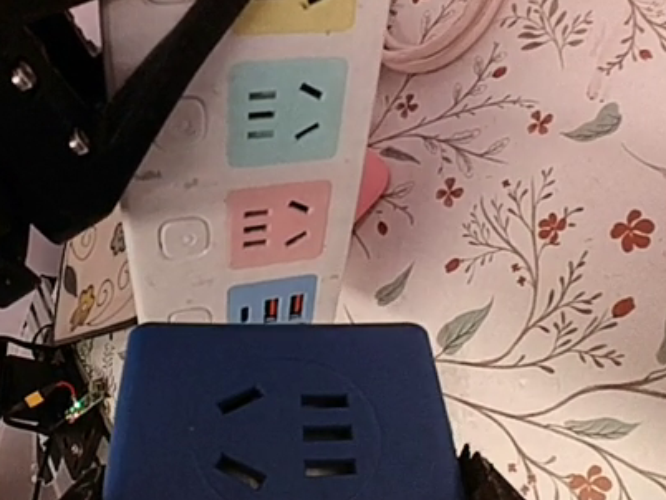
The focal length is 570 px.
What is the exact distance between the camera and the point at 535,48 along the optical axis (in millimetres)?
247

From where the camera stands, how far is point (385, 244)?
28.6 cm

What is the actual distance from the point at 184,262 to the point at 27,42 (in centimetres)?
9.4

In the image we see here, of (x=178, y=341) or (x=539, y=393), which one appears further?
(x=539, y=393)

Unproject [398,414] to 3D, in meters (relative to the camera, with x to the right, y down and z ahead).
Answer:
(0.012, 0.029, 0.096)

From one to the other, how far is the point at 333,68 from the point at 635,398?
0.507ft

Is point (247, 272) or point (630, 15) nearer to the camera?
point (247, 272)

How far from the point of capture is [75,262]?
0.55 metres

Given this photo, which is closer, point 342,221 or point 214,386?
point 214,386

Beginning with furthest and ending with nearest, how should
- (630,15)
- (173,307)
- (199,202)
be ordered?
(630,15) → (173,307) → (199,202)

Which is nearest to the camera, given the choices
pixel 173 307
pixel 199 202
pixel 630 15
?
pixel 199 202

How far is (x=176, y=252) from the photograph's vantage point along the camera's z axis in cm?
17.5

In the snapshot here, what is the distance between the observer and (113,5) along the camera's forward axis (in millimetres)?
115

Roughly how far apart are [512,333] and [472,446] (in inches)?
1.94

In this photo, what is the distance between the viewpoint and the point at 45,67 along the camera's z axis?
10.6cm

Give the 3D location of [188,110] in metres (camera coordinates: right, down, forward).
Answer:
(-0.038, -0.037, 0.142)

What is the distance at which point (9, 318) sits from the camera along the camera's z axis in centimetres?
66.3

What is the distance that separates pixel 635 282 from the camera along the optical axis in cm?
19.3

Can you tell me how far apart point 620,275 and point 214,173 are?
0.15 m

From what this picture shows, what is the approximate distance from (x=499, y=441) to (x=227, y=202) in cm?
14.3

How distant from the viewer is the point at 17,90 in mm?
102

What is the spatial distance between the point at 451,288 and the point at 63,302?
1.468ft

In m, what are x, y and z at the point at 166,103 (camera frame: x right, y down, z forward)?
(-0.039, -0.035, 0.126)
